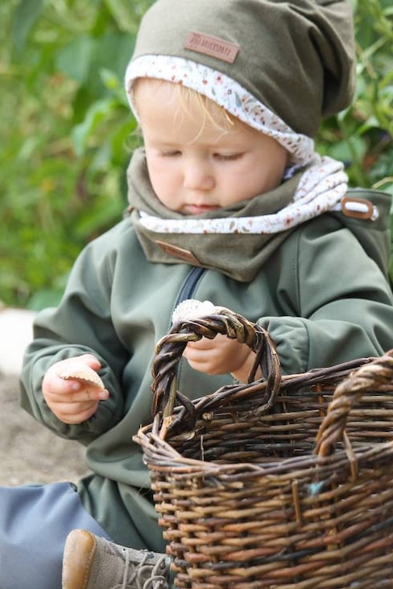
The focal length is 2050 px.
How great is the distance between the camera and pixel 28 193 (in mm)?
9020

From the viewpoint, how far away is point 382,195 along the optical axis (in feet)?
13.0

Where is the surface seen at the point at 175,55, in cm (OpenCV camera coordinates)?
(-4, -43, 368)

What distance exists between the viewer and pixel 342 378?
3.17 metres

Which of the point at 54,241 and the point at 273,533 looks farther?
the point at 54,241

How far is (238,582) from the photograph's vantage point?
8.74 feet

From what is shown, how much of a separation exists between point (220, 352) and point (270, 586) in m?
0.67

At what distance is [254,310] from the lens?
3.70 meters

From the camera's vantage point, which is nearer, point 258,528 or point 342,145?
point 258,528

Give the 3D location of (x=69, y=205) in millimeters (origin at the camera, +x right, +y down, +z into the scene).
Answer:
(-564, -396, 9099)

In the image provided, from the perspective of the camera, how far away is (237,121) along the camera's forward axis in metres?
3.70

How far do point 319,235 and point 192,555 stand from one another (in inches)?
47.8

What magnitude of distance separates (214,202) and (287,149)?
0.20 m

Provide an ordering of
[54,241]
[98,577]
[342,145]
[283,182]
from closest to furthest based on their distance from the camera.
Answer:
[98,577], [283,182], [342,145], [54,241]

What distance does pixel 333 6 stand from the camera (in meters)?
4.00

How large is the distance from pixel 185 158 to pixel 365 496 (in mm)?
1307

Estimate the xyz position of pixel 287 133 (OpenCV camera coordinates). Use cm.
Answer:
(17, -30, 381)

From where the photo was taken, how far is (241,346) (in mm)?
3268

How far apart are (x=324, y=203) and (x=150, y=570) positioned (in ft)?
2.52

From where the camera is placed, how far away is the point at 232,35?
364 centimetres

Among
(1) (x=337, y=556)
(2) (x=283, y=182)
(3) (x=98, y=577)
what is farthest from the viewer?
(2) (x=283, y=182)

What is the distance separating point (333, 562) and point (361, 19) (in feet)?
9.85

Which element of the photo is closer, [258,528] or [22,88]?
[258,528]
